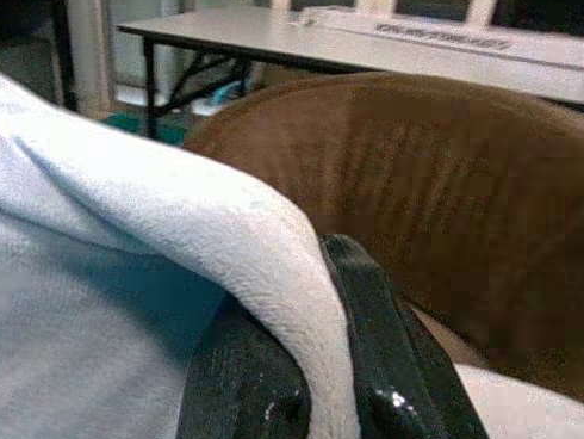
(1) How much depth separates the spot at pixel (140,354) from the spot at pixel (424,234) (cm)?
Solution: 73.0 cm
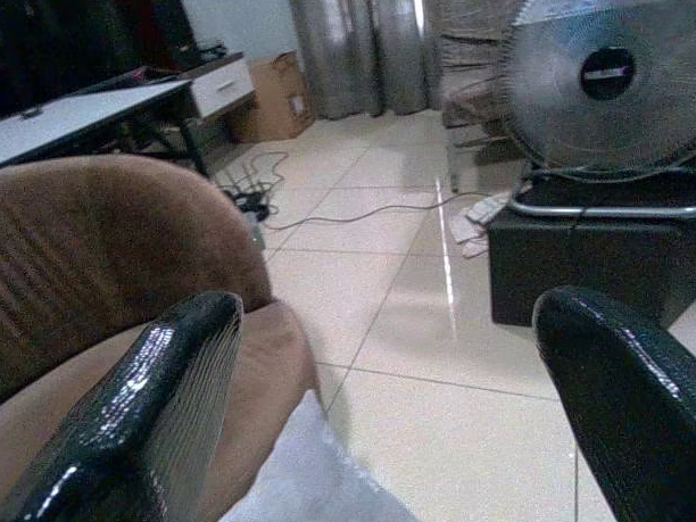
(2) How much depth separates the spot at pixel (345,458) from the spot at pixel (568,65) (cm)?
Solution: 18.9 cm
